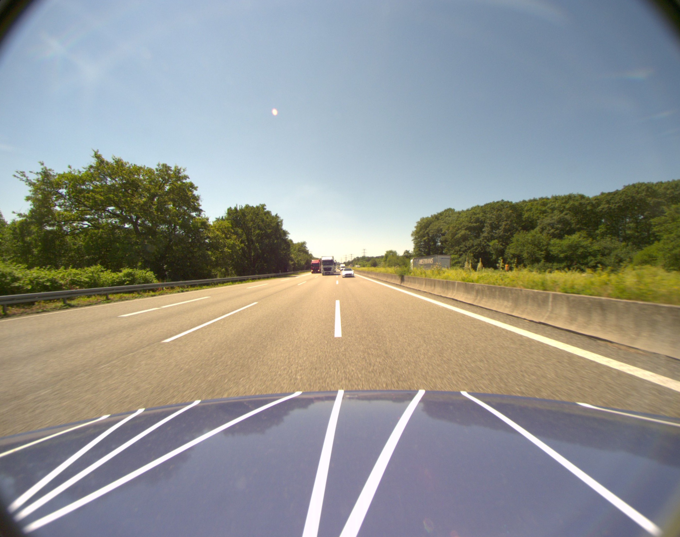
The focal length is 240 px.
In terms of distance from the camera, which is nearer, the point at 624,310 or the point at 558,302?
the point at 624,310

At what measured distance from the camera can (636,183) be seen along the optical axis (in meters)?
76.3

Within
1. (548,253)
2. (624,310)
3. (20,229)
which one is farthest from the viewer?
(548,253)

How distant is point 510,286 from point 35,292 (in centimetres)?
2040

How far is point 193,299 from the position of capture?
46.1 feet

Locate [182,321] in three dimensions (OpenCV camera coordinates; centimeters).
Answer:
(-537, 168, 806)

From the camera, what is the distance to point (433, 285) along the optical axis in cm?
1259

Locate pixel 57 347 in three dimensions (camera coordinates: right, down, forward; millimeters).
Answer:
(-6482, 1740, 5454)

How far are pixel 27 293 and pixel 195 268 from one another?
17572 mm

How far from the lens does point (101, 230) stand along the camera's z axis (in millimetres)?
26397

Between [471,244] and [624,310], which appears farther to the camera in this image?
[471,244]

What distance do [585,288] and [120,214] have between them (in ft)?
119

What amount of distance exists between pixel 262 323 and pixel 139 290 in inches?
485

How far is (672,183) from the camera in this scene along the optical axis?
69.7 m

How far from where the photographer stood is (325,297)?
13.1 m

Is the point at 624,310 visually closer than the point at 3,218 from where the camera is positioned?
Yes

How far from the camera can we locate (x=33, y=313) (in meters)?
9.96

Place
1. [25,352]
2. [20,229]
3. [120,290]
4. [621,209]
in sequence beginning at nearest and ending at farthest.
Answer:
[25,352]
[120,290]
[20,229]
[621,209]

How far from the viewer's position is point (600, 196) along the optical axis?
72285 mm

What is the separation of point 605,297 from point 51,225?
44.0 metres

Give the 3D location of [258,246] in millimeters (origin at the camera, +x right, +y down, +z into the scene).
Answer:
(-15455, -4696, 44630)

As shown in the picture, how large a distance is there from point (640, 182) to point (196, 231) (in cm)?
12419

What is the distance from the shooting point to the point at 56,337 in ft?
20.8
